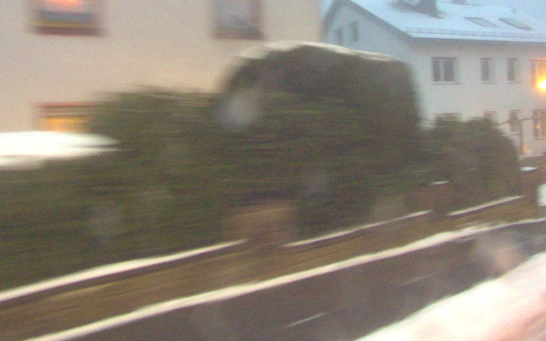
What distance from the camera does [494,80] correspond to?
84.1ft

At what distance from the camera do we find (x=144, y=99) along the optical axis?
376 inches

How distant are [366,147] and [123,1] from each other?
442 centimetres

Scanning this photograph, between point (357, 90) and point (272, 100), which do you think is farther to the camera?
point (357, 90)

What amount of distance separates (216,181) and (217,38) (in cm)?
646

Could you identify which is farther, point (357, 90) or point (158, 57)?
point (158, 57)

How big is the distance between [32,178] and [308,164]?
2.73 meters

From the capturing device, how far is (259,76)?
572 cm

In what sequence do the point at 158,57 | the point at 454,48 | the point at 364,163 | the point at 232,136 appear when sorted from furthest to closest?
the point at 454,48 > the point at 158,57 > the point at 364,163 > the point at 232,136

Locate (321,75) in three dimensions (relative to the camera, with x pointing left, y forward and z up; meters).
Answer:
(-0.56, 5.45, 1.06)

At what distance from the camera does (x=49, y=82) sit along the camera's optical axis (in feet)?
28.8

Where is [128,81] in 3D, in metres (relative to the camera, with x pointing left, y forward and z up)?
(2.92, 9.42, 1.72)

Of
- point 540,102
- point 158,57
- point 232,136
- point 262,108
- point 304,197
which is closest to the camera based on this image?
point 232,136

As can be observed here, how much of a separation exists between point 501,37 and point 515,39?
106 cm

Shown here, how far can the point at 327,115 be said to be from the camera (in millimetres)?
5336

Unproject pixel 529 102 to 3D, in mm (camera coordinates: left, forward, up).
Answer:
(-14336, 26817, 3687)

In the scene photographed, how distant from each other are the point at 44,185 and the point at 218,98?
1828 millimetres

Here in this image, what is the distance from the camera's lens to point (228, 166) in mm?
4452

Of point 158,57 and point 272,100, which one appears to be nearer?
point 272,100

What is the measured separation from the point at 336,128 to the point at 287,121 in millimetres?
777

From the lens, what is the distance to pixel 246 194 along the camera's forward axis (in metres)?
4.60

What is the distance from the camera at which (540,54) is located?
27.0 m

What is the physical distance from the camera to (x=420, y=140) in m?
7.34
